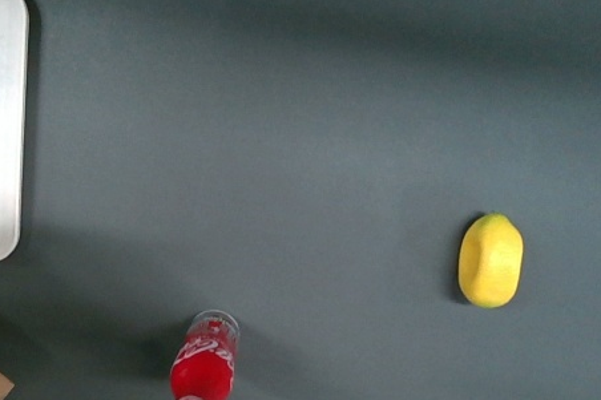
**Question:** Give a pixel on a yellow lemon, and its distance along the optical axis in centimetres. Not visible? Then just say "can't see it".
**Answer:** (489,261), 44.9 centimeters

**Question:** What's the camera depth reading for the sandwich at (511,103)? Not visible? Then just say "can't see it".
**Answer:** can't see it

